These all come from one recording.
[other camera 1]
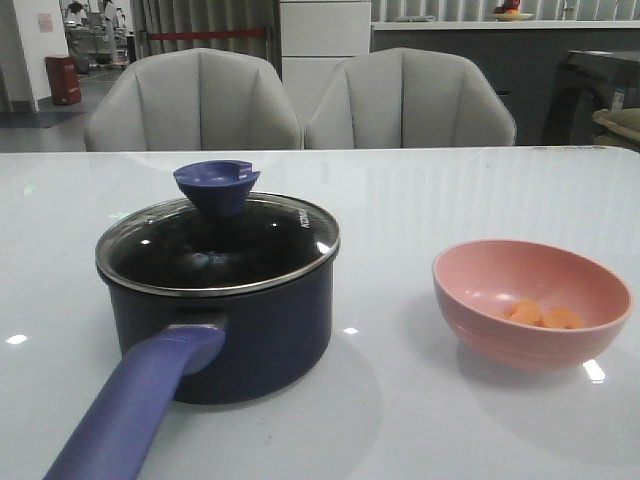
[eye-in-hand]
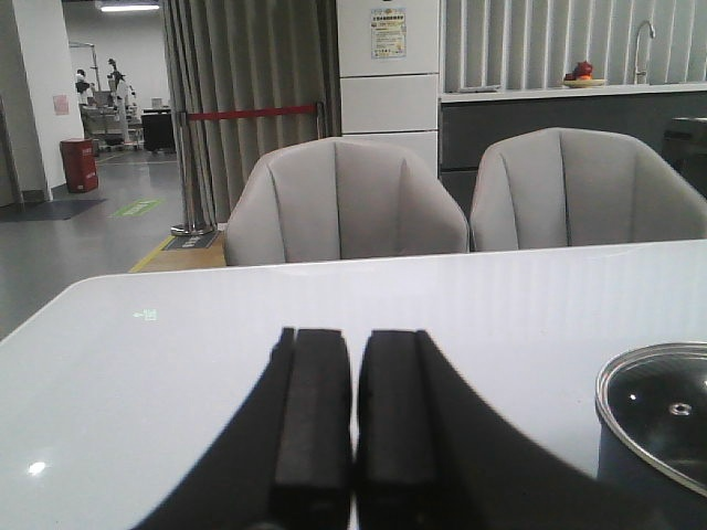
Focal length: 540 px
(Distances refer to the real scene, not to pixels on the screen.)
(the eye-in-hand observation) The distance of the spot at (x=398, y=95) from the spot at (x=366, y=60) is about 0.267 meters.
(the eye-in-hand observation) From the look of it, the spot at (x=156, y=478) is 0.405 meters from the camera.
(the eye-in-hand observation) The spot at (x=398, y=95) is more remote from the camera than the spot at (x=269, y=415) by 3.039 meters.
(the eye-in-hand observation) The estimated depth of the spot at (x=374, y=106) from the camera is 3.159 meters.
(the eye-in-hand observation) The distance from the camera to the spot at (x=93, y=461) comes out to 0.428 meters.
